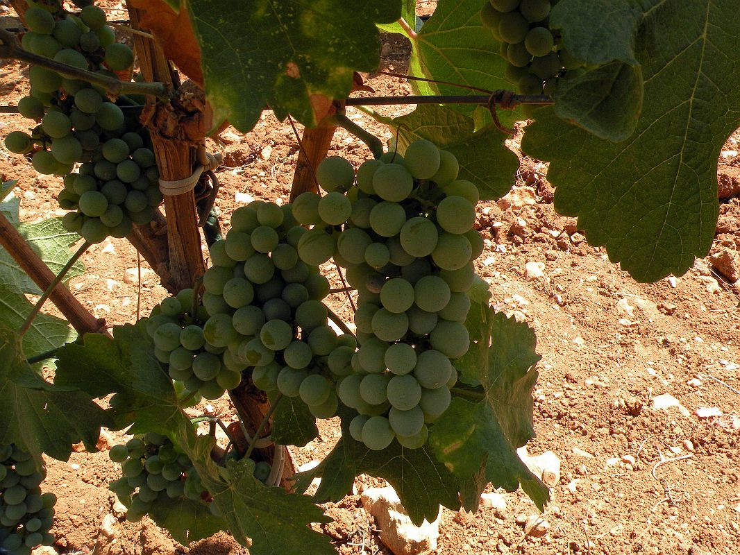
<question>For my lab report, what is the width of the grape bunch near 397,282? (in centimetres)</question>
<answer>Looks like 8.7 centimetres.</answer>
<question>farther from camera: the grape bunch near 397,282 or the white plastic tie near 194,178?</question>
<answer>I think the white plastic tie.</answer>
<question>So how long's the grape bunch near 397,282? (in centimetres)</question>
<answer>Roughly 14.9 centimetres at its longest.</answer>
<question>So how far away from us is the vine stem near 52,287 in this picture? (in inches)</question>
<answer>It's roughly 24.3 inches from the lens.</answer>
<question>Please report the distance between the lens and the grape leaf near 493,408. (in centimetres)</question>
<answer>57.1 centimetres.</answer>
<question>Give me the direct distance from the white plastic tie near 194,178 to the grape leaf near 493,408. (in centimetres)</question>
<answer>My estimate is 23.6 centimetres.</answer>
